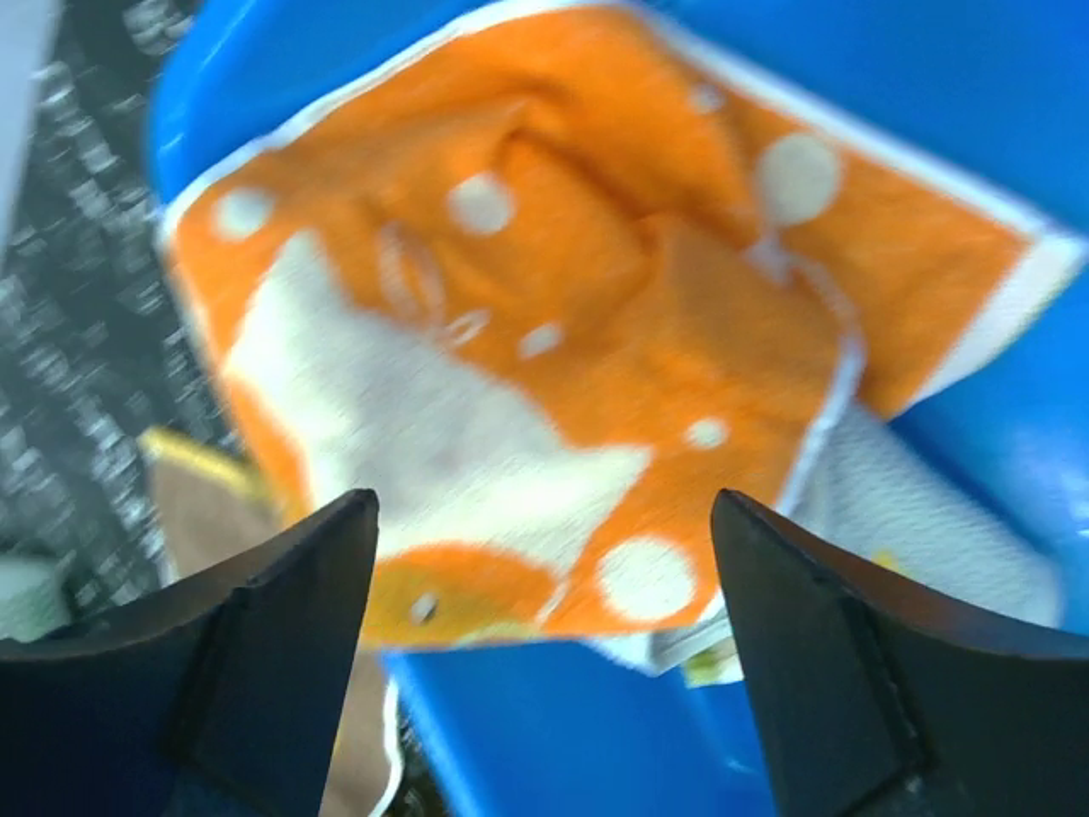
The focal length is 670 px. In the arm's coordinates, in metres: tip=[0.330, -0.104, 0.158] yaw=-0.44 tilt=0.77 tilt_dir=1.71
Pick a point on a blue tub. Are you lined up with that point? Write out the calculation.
Blue tub: at (917, 70)
Where the gripper would land if lowered straight down: (657, 425)
Offset right in the picture ≈ 0.062 m
Offset up in the picture ≈ 0.111 m
Picture right, in the arm's axes = (cos(yaw), sin(yaw)) = (cos(-0.44), sin(-0.44)) = (0.905, -0.426)
Picture up, in the arm's axes = (-sin(yaw), cos(yaw)) = (0.426, 0.905)
Move = offset right · picture right + offset up · picture up = 0.062 · (0.905, -0.426) + 0.111 · (0.426, 0.905) = (0.103, 0.074) m
New position = tip + move = (0.330, -0.104) + (0.103, 0.074) = (0.433, -0.030) m
Distance to move = √(0.103² + 0.074²) = 0.127 m
Lined up (within 0.02 m)? 0.127 ≥ 0.02, so no
